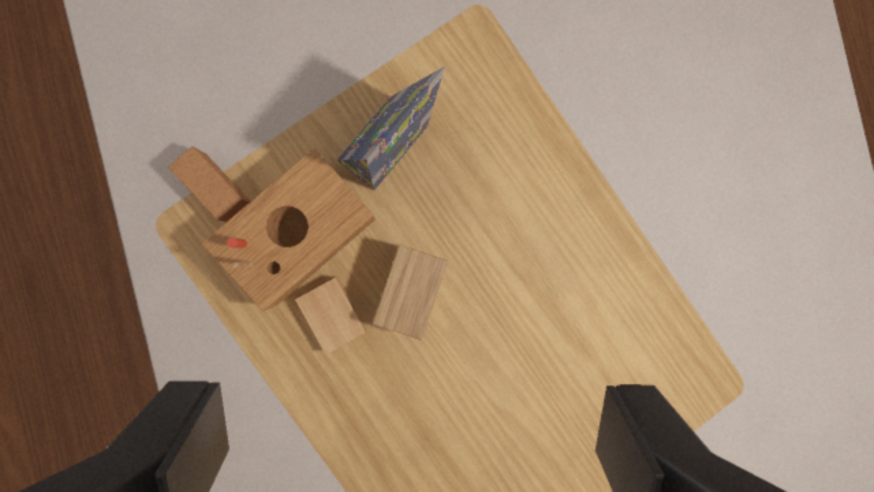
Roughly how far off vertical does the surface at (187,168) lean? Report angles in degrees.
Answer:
~90 degrees
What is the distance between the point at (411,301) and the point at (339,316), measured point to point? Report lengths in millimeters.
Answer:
~72 mm
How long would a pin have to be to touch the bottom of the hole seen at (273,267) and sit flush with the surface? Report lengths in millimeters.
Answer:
~19 mm
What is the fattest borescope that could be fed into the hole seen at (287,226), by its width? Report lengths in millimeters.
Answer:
~34 mm
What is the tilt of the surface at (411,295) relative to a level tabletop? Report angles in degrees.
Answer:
~0 degrees
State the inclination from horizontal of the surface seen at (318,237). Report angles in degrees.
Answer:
~0 degrees
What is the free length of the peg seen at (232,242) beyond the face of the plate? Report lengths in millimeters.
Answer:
~27 mm
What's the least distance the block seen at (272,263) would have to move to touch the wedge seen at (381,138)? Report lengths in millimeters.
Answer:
~10 mm
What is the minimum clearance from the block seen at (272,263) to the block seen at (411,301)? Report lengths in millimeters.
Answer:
~31 mm
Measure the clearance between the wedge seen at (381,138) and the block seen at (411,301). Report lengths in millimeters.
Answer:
~55 mm
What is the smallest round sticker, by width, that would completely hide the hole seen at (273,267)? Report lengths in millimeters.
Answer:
~11 mm
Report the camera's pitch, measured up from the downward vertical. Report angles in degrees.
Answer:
~5 degrees
